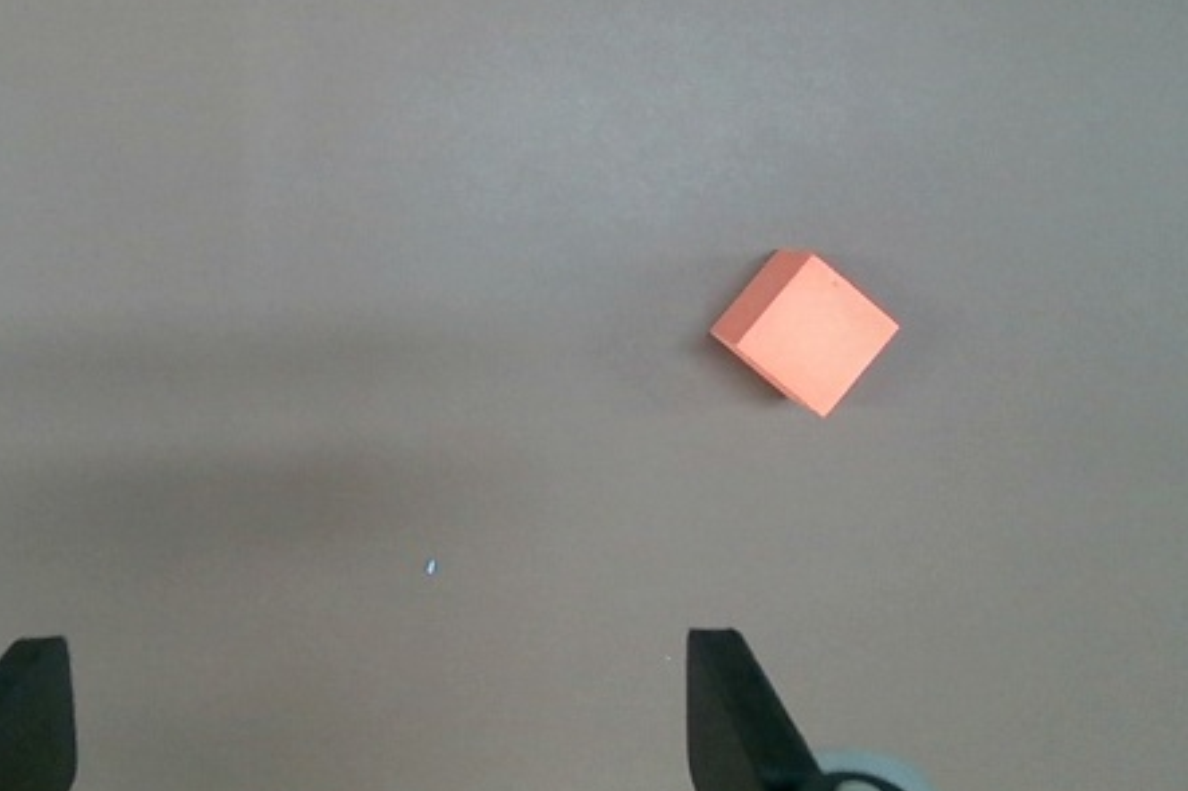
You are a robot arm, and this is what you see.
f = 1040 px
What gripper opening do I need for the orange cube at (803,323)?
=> 7.1 centimeters
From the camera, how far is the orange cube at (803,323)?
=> 52.4 centimeters
